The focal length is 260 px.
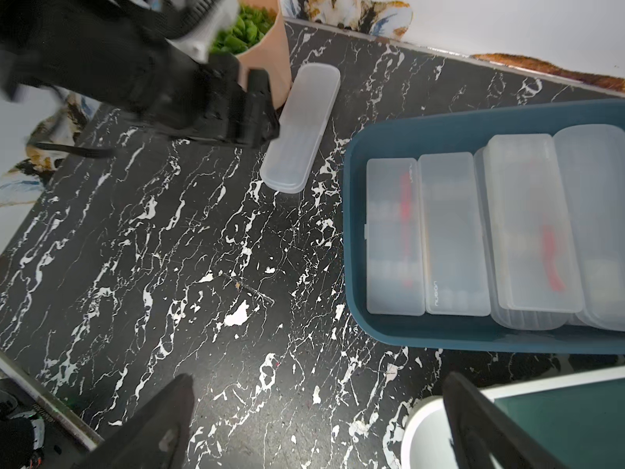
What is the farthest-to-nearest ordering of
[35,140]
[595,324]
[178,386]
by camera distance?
[35,140] → [595,324] → [178,386]

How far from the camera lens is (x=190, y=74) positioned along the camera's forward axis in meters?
0.196

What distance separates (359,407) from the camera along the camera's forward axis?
0.313 meters

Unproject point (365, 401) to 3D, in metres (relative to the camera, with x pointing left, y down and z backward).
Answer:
(-0.064, 0.188, -0.314)

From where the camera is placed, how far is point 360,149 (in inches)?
13.36

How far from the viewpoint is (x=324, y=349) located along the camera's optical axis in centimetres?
33.7

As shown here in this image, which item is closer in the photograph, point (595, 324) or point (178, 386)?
point (178, 386)

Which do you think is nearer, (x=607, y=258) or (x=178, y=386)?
(x=178, y=386)

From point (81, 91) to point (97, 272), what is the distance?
37.1 cm

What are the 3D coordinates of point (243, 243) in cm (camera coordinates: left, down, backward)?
(10.3, 1.3, -39.7)

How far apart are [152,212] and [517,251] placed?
517 mm

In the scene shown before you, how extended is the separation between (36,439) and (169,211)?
33.1 centimetres

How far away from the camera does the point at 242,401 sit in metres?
0.338

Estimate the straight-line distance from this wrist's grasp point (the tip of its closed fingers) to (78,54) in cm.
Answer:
19.1

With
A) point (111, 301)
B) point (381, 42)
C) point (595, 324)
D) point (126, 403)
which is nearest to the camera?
point (595, 324)

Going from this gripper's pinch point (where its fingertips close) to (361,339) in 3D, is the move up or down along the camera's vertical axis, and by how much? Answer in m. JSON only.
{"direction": "down", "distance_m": 0.073}

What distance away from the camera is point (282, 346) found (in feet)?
1.138

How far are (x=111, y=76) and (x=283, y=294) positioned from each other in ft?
0.906

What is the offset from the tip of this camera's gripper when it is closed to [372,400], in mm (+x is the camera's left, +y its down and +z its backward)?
(-70, 134, -217)

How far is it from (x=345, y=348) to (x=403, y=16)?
49.9 centimetres

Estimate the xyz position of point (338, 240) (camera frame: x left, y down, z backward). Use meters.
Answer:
(-0.037, 0.008, -0.373)

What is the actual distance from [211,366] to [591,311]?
1.442ft

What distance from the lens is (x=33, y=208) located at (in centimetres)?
48.8

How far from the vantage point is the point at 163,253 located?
41.6cm

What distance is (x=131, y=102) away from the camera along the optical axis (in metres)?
0.173

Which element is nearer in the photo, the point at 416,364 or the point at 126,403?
the point at 416,364

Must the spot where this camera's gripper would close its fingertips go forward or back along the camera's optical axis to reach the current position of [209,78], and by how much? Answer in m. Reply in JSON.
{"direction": "forward", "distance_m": 0.118}
